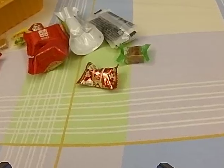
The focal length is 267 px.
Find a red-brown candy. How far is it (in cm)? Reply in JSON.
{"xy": [98, 77], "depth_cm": 32.3}
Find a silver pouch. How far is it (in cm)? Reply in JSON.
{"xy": [114, 27], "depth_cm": 36.5}
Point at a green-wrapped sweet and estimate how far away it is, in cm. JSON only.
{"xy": [134, 55], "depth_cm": 33.4}
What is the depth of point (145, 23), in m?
0.390
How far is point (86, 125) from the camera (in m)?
0.301
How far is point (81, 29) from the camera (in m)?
0.384
